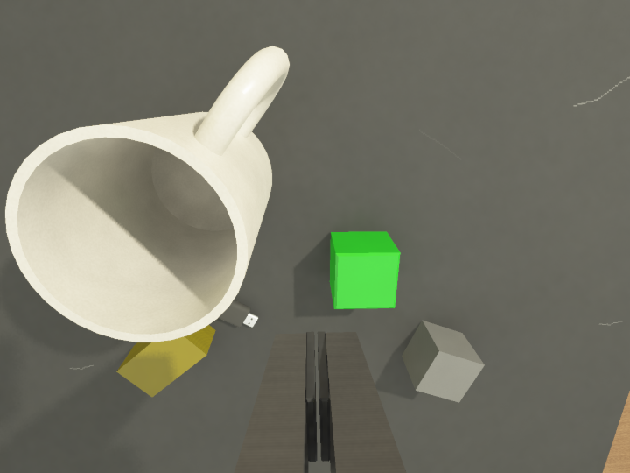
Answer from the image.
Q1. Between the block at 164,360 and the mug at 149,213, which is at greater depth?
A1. block

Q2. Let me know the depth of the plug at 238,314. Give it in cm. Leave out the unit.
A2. 21.6

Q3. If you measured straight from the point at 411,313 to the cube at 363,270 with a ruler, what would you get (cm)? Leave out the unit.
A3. 7.0

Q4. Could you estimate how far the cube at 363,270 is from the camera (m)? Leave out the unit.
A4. 0.179

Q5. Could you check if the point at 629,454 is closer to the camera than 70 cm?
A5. No

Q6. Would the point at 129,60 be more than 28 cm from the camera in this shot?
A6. No

